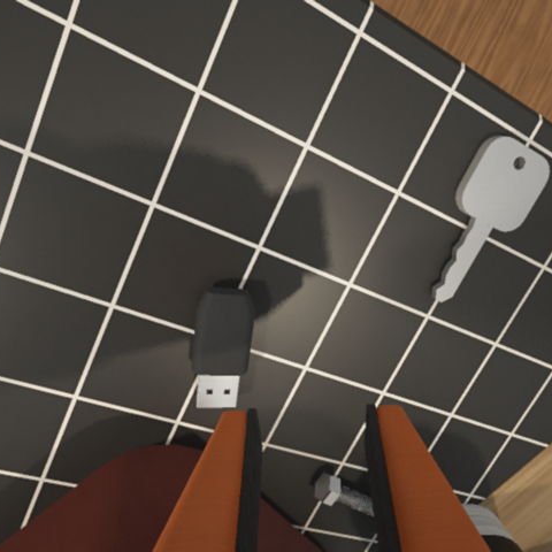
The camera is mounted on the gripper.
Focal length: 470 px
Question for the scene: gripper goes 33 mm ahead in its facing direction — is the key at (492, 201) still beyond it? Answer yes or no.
Yes.
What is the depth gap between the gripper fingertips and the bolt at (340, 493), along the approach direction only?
26 mm.
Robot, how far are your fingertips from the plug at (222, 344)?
45 mm.
